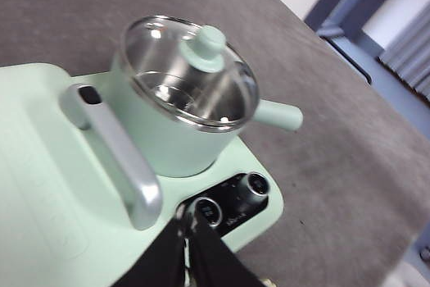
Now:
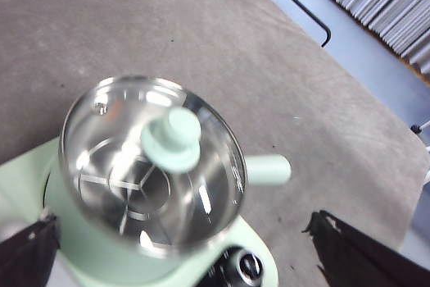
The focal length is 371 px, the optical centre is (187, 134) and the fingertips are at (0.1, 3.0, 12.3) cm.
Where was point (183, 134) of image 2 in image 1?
[212, 40]
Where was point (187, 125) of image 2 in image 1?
[216, 35]
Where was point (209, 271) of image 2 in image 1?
[221, 183]
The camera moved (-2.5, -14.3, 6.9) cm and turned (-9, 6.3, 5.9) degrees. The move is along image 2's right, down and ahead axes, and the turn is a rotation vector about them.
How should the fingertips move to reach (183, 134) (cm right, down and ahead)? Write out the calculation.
Same point in image 1: (212, 40)
Lens distortion: small
Without the rotation = (212, 40) rotated by (9, -6.3, -5.9) degrees = (158, -25)
Shift in y = -25 − 134 = -159 px
Pixels from centre = -25 − 134 = -159 px
Depth = (focal length × move down − pixels from centre × move ahead) / shift = (371 × (-14.3) − (-159) × 6.9) / (-159) = (-5305.3 − (-1097.1)) / (-159) = -4208.2 / (-159) = 26.5 cm
Right of the camera = (x − centre x) × depth / focal length = (183 − 187) × 26.5 / 371 = -0.3 cm
Down from the camera = (y − centre y) × depth / focal length = (134 − 134) × 26.5 / 371 = 0.0 cm
From the fingertips = (right, down, depth) − fingertips = (-0.3, 0.0, 26.5) − (0.1, 3.0, 12.3) = (-0.4, -3.0, 14.2) cm
If I closed now, would that point be between the fingertips? no
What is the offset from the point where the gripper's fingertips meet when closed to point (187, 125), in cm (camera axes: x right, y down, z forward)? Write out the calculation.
Same point in image 1: (216, 35)
Lens distortion: small
Without the rotation = (216, 35) rotated by (9, -6.3, -5.9) degrees = (162, -31)
Shift in y = -31 − 125 = -156 px
Pixels from centre = -31 − 134 = -165 px
Depth = (focal length × move down − pixels from centre × move ahead) / shift = (371 × (-14.3) − (-165) × 6.9) / (-156) = (-5305.3 − (-1138.5)) / (-156) = -4166.8 / (-156) = 26.7 cm
Right of the camera = (x − centre x) × depth / focal length = (187 − 187) × 26.7 / 371 = 0.0 cm
Down from the camera = (y − centre y) × depth / focal length = (125 − 134) × 26.7 / 371 = -0.6 cm
From the fingertips = (right, down, depth) − fingertips = (0.0, -0.6, 26.7) − (0.1, 3.0, 12.3) = (-0.1, -3.6, 14.4) cm
If I closed now, would that point be between the fingertips? no
